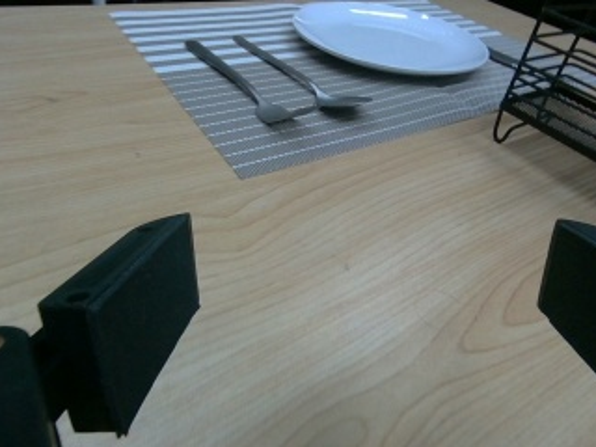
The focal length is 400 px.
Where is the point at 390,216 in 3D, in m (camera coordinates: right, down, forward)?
(0.051, -0.004, 0.220)

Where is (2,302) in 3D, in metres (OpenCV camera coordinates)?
(-0.114, 0.031, 0.165)

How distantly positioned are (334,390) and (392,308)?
46mm

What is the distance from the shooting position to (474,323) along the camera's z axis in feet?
0.562

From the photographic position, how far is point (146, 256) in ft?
0.259

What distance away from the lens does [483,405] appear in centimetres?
14.5

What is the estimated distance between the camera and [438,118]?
30.9 centimetres

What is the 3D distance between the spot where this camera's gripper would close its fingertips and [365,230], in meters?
0.100

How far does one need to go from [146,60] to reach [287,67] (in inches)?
4.58

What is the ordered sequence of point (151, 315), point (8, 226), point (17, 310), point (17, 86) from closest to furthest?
point (151, 315), point (17, 310), point (8, 226), point (17, 86)

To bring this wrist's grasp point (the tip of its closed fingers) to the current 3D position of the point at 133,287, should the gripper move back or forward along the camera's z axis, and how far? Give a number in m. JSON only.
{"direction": "back", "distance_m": 0.037}

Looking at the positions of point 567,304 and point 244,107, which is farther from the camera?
point 244,107

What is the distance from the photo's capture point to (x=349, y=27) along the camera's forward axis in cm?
44.2

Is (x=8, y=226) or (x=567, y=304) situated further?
(x=8, y=226)

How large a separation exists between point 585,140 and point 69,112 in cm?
38.2

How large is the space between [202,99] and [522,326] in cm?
25.2

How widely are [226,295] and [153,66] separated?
0.786 ft

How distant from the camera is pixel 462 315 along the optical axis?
174mm

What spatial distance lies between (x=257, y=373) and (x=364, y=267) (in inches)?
2.79

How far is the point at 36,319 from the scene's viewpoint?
0.160m

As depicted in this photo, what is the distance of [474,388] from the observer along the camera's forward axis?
0.490 ft

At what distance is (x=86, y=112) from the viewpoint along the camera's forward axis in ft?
0.899

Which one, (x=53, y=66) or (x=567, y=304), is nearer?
(x=567, y=304)

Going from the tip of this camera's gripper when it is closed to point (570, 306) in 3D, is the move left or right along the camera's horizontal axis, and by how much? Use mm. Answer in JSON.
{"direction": "right", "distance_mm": 40}

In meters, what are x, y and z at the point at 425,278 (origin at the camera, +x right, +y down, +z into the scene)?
(0.061, 0.026, 0.188)

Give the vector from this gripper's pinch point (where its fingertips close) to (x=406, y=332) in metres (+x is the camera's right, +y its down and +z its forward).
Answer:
(0.026, 0.039, 0.054)

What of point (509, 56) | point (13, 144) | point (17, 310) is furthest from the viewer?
point (509, 56)
